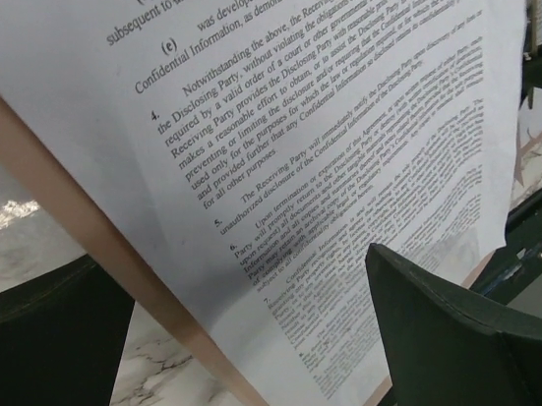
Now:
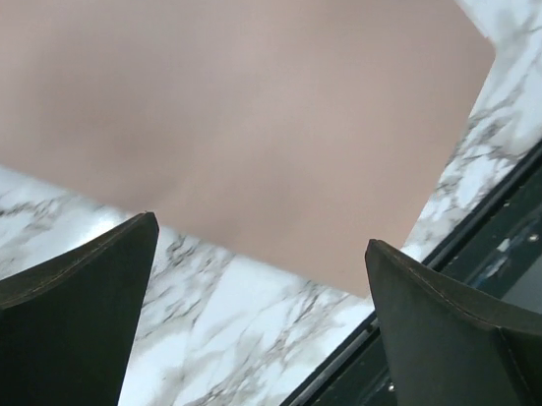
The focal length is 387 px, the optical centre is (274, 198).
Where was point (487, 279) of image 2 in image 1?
[504, 281]
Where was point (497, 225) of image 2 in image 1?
[525, 230]
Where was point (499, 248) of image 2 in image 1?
[517, 255]
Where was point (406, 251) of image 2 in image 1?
[468, 222]
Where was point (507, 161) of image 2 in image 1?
out of view
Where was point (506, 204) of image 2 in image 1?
[535, 213]
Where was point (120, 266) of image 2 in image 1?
on the gripper
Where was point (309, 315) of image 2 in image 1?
hidden
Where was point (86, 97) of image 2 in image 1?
out of view
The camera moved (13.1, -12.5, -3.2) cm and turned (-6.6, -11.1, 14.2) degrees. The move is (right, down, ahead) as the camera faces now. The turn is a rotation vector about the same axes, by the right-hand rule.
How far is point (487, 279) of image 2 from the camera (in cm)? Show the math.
Same point in image 1: (504, 281)
Lens distortion: small
With the camera's turn undone = (504, 281) rotated by (6.6, 11.1, -14.2) degrees = (627, 168)
Parallax in x = 627 − 487 = 140 px
Pixels from centre = 627 − 274 = 353 px
Depth = (focal length × move right − pixels from centre × move ahead) ÷ parallax = (387 × 13.1 − 353 × (-3.2)) ÷ 140 = (5069.7 − (-1129.6)) ÷ 140 = 6199.3 ÷ 140 = 44.3 cm
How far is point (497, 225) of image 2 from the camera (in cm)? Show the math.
Same point in image 1: (525, 230)
Lens distortion: small
With the camera's turn undone = (525, 230) rotated by (6.6, 11.1, -14.2) degrees = (645, 103)
Parallax in x = 645 − 497 = 148 px
Pixels from centre = 645 − 274 = 371 px
Depth = (focal length × move right − pixels from centre × move ahead) ÷ parallax = (387 × 13.1 − 371 × (-3.2)) ÷ 148 = (5069.7 − (-1187.2)) ÷ 148 = 6256.9 ÷ 148 = 42.3 cm
